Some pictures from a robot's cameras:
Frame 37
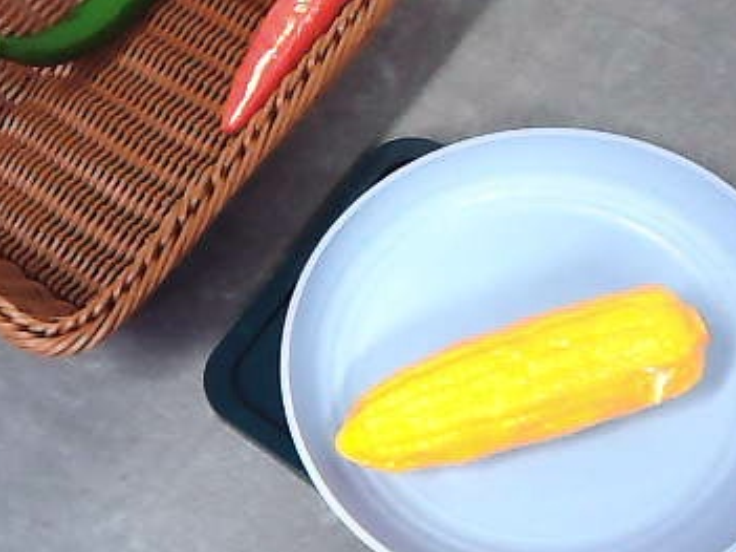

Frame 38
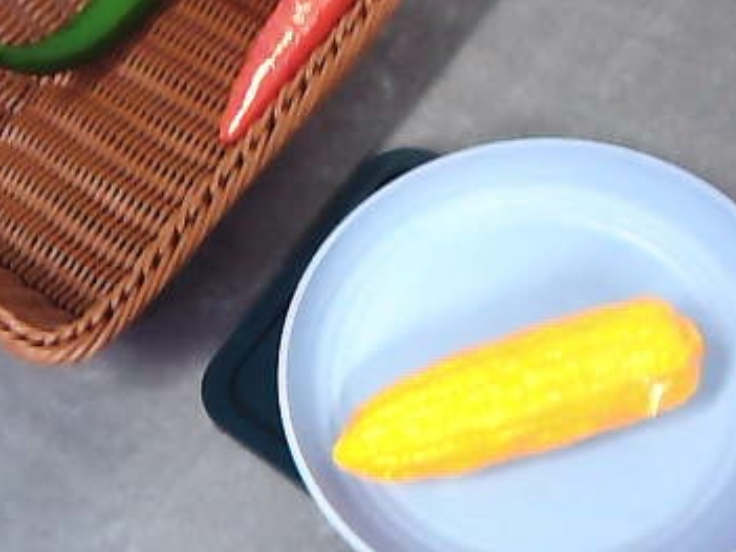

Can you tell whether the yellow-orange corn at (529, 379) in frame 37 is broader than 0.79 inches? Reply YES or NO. YES.
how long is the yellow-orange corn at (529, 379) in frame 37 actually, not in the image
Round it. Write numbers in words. Five inches.
